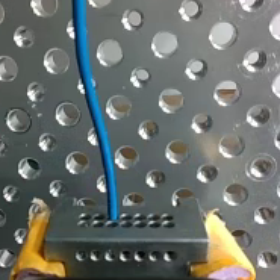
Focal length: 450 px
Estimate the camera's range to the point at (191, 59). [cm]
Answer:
16.5 cm
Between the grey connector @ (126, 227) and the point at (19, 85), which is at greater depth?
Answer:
The point at (19, 85)
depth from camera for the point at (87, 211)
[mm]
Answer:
125 mm
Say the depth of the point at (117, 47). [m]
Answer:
0.166 m
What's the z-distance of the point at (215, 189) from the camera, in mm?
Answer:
179 mm
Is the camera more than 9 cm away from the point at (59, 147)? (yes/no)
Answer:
Yes
